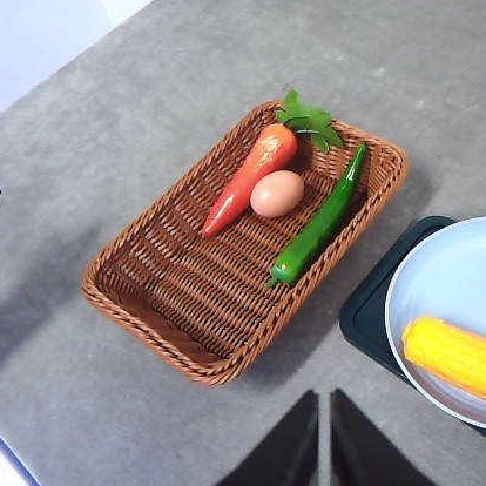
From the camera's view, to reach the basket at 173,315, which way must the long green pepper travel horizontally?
left
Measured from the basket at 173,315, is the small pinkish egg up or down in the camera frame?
up
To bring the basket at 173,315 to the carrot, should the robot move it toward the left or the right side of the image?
right
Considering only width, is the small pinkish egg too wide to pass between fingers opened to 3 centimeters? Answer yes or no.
Yes
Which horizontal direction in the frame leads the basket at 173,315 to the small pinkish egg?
right
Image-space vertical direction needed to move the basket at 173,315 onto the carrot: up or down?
up
